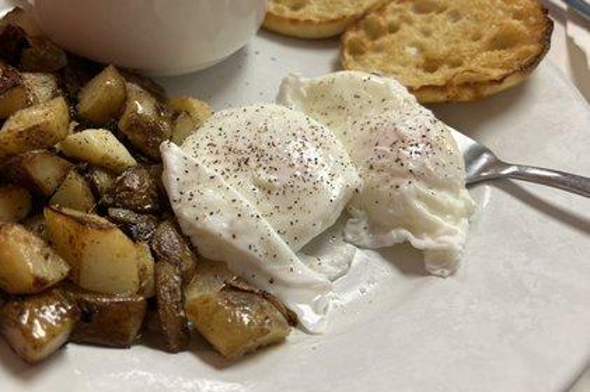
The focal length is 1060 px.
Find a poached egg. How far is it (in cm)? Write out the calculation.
Location: (391, 164)
Opposite edges: (330, 74), (457, 263)
Size in the image = sqrt((457 - 330)^2 + (263 - 74)^2) = 228 px
Physical size ≈ 8.5 cm
Distance from the camera = focal length * physical size / size in the image = 1060 * 8.5 / 228 = 39.5 cm
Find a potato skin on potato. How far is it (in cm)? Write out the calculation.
Location: (171, 307)
Opposite edges: (164, 262), (177, 352)
Size in the image = sqrt((177 - 164)^2 + (352 - 262)^2) = 91 px
Physical size ≈ 2.9 cm
Distance from the camera = focal length * physical size / size in the image = 1060 * 2.9 / 91 = 33.8 cm
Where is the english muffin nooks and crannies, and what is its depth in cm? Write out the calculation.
Location: (450, 41)
Opposite edges: (341, 46), (548, 35)
Size in the image = sqrt((548 - 341)^2 + (46 - 35)^2) = 207 px
Physical size ≈ 9.2 cm
Distance from the camera = focal length * physical size / size in the image = 1060 * 9.2 / 207 = 47.1 cm
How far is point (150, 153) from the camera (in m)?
0.39
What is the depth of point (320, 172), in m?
0.39
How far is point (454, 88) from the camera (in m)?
0.43
